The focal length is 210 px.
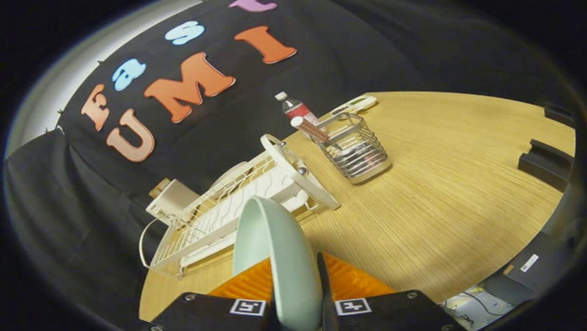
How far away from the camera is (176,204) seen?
2.131 feet

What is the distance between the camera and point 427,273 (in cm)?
12.1

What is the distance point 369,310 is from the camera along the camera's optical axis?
0.055 meters

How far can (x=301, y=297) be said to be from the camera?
0.244 ft

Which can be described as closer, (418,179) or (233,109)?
(418,179)

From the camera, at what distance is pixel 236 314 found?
55mm

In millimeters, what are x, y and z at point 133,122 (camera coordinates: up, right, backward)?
(262, -757, -744)

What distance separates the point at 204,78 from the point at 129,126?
0.463 metres

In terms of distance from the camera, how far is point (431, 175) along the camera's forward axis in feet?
0.722

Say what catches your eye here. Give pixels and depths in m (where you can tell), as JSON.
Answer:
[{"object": "wooden table", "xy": [454, 201], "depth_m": 0.164}, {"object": "white box", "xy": [172, 199], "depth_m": 0.643}, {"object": "spoon handle", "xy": [310, 128]}, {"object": "wire basket", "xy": [359, 151]}, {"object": "pale green plate", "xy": [273, 246]}, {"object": "white wire dish rack", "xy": [239, 201]}]

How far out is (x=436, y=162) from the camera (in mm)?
233

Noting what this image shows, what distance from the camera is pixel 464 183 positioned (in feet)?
0.564

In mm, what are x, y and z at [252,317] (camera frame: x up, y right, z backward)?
(-64, -15, -55)

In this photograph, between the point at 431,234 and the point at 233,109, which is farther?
the point at 233,109

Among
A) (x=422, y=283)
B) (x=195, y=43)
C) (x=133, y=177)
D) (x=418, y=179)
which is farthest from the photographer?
(x=133, y=177)

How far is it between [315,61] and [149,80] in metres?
0.734

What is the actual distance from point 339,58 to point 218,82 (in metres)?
0.517

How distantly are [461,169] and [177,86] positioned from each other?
38.18 inches
